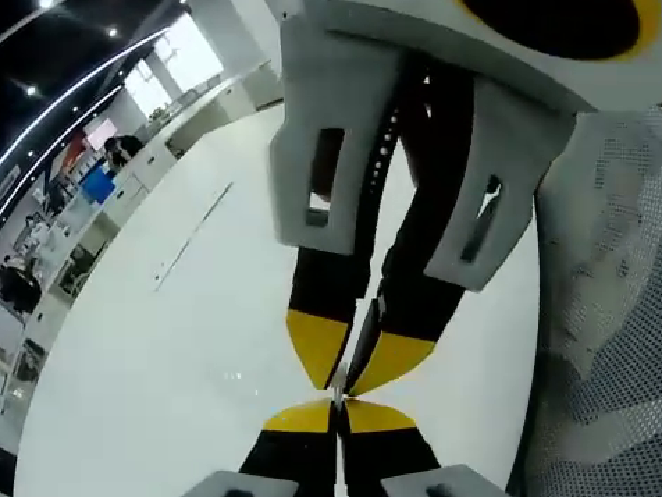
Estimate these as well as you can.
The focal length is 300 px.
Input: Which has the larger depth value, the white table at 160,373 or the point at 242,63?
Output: The point at 242,63.
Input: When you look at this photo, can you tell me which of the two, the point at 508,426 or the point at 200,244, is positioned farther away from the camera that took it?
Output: The point at 200,244.
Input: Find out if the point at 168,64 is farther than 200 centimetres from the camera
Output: Yes.
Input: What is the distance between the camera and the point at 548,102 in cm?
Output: 5.6 centimetres.
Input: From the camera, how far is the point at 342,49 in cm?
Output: 6.3 centimetres.
